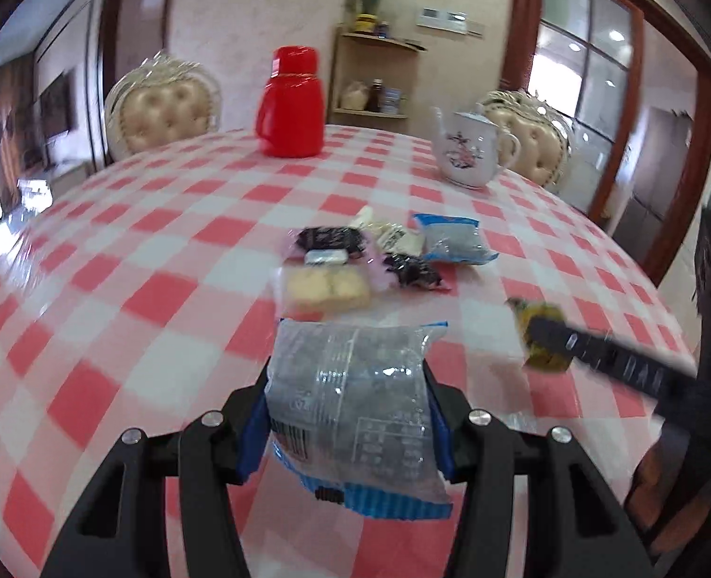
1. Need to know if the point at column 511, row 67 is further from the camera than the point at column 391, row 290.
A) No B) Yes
B)
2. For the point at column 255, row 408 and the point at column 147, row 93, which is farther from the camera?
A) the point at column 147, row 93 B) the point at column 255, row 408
A)
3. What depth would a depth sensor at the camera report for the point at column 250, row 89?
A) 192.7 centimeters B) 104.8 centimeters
B)
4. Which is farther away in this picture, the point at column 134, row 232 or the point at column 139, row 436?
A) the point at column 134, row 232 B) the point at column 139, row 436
A)
